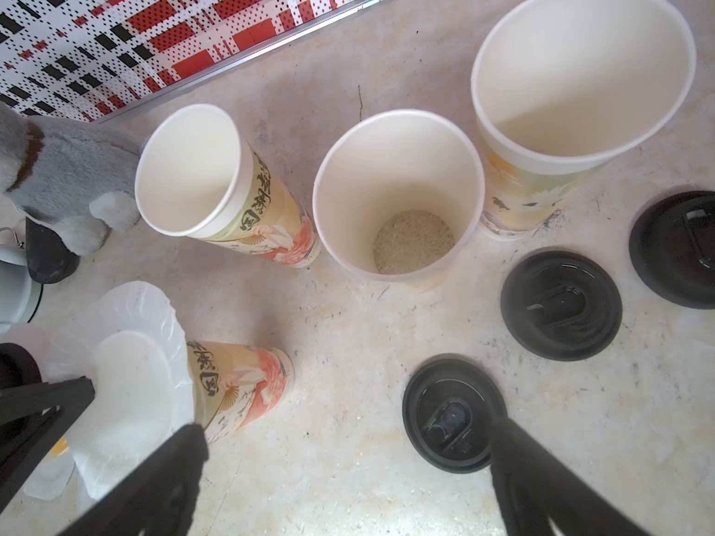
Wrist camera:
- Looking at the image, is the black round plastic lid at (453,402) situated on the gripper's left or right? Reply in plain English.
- To grasp the black round plastic lid at (453,402), the jaws have to slide right.
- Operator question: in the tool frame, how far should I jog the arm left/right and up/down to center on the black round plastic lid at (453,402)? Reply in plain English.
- The sideways and vertical offset from the gripper's axis to the black round plastic lid at (453,402) is 95 millimeters right and 130 millimeters down.
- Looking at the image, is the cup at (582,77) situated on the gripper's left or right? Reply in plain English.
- To grasp the cup at (582,77), the jaws have to slide right.
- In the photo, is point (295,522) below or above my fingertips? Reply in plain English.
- Point (295,522) appears below the fingertips in the photo.
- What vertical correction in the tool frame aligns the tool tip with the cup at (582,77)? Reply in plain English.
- In the end effector frame, the vertical misalignment between the approach axis and the cup at (582,77) is 100 millimeters up.
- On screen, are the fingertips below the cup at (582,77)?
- Yes.
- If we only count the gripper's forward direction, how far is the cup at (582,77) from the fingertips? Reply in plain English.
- In the pointing direction, the distance still to close between the jaws and the cup at (582,77) is 124 millimeters.
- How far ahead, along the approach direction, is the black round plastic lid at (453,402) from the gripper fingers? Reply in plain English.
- Along the gripper's pointing direction, the black round plastic lid at (453,402) lies ahead of the fingertips by 135 millimeters.
